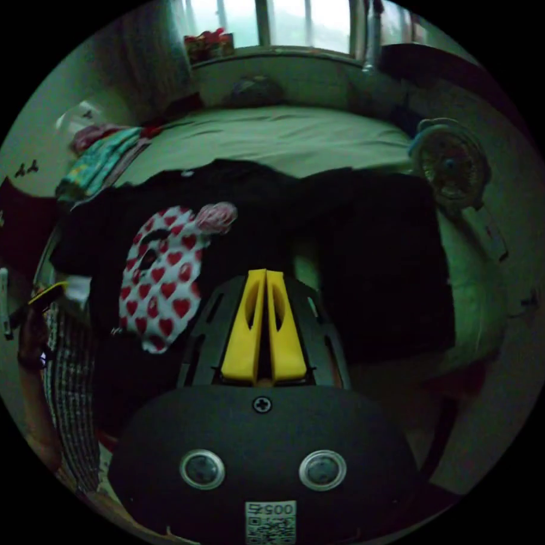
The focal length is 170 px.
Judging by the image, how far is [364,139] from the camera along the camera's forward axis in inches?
23.20

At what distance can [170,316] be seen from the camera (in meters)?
0.282

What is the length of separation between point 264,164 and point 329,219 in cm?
31.9

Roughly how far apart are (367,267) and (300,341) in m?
0.190

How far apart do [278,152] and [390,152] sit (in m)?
0.556

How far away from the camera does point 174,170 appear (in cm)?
43.3

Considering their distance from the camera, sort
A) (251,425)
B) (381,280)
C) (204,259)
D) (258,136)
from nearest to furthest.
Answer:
1. (251,425)
2. (381,280)
3. (204,259)
4. (258,136)

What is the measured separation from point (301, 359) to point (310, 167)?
20.98 inches

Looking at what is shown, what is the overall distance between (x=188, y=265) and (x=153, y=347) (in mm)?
192

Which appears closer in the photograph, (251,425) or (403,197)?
(251,425)

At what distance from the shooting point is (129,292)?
0.312 m

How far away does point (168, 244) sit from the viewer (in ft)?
1.142

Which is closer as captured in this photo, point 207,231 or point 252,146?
point 207,231

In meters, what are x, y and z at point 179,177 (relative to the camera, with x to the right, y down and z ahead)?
(-0.292, -0.302, 0.435)

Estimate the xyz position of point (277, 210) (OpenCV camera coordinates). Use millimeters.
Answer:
(12, -130, 337)

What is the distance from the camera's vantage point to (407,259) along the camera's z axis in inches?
7.65

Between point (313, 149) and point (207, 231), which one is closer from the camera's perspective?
point (207, 231)

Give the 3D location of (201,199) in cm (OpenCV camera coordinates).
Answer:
(-18.7, -19.5, 39.8)

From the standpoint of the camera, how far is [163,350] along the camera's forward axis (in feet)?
0.886

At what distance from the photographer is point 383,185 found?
25.4 cm

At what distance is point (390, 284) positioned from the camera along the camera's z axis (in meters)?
0.195

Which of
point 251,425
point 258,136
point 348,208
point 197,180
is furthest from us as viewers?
point 258,136

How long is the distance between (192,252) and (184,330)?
16.6 centimetres
